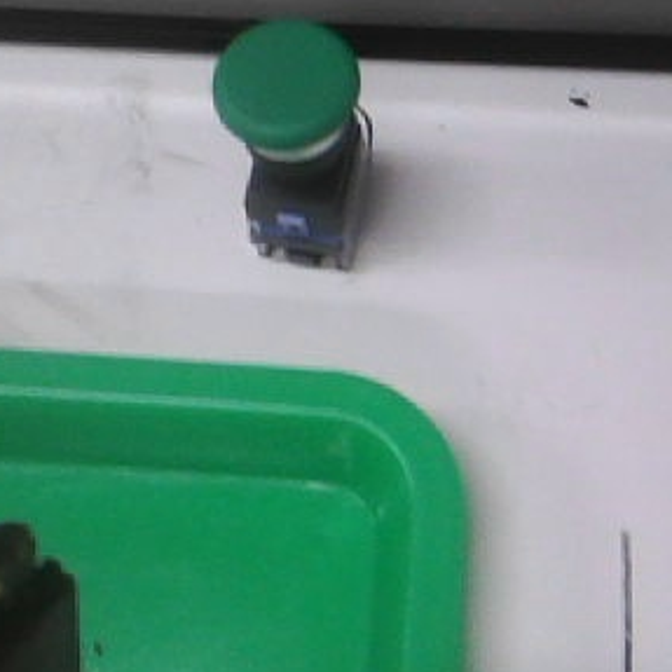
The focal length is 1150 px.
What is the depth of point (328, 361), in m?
0.34
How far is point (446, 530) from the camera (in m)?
0.29
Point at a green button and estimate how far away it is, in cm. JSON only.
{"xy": [289, 76], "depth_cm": 29.7}
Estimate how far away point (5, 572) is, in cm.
9.9
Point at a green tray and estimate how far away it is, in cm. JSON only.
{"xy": [256, 523], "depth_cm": 32.0}
